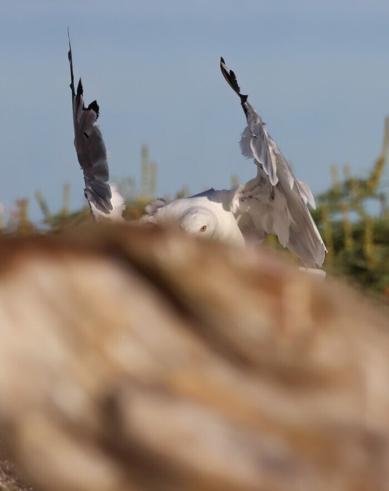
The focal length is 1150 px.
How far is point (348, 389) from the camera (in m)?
0.732
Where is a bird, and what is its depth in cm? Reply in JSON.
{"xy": [213, 206], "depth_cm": 169.8}
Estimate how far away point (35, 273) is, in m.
0.732
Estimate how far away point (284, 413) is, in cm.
73.1
